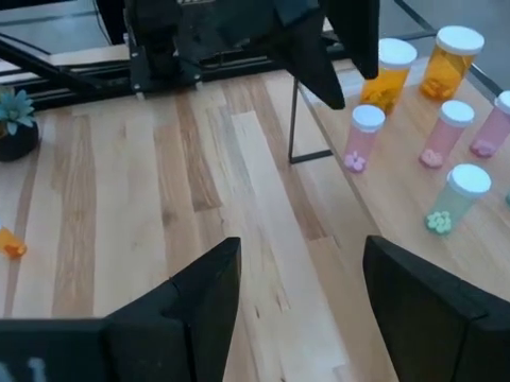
> To avoid a collision with the white cap at (459, 38), should the gripper sidestep left or right?
left
> The white-capped pink bottle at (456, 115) remains still. In the picture, must the white cap at (459, 38) travel down or up to get to it?
down
> Which way do you shift the gripper sideways to narrow the gap between it and the white-capped pink bottle?
right
